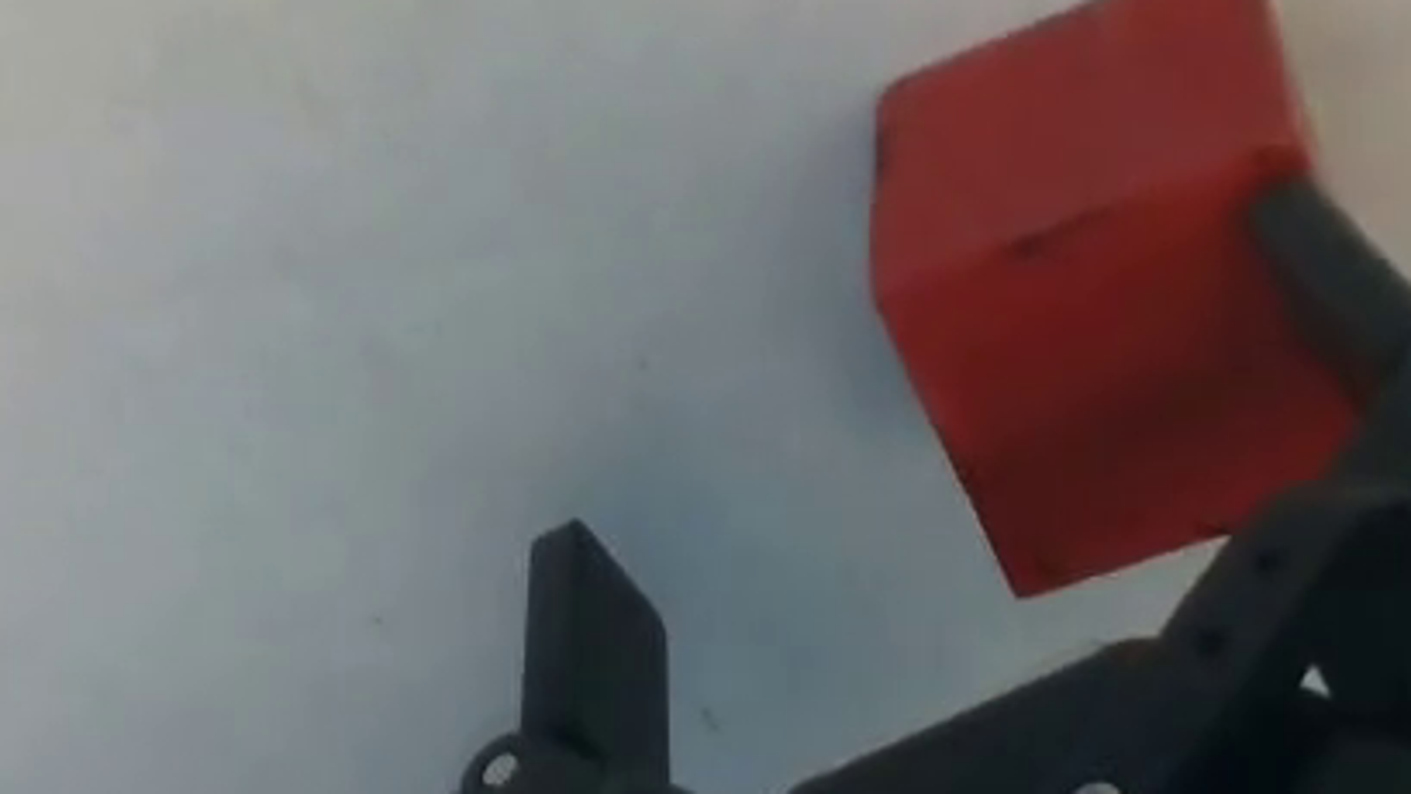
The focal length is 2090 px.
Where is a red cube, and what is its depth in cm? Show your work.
Position in the image: (1116, 378)
Endpoints: (1033, 30), (1202, 537)
Size in pixels = sqrt((1202 - 1033)^2 + (537 - 30)^2) = 534 px
True size: about 6.5 cm
Depth = focal length * true size / size in pixels = 2090 * 6.5 / 534 = 25.4 cm
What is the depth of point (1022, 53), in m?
0.253
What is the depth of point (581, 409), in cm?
31.1
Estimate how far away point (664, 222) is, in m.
0.288
